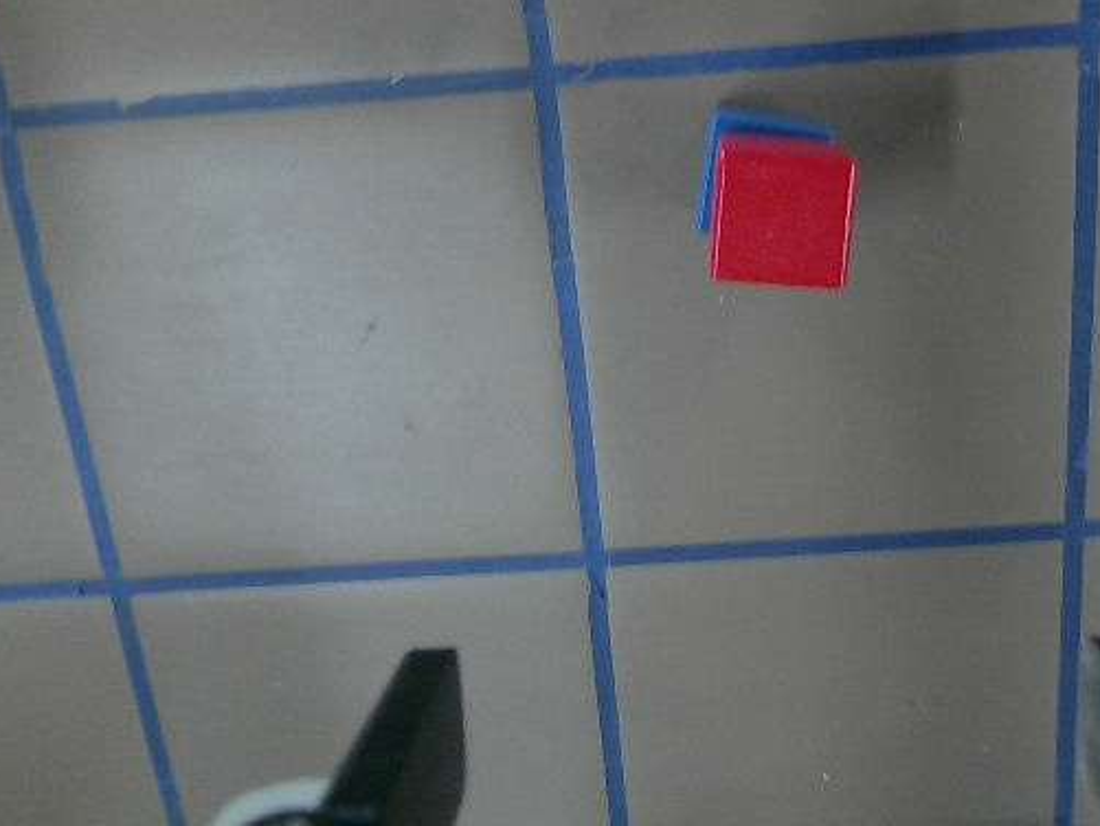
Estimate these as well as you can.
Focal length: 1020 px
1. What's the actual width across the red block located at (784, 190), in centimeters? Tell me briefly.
roughly 4.9 cm
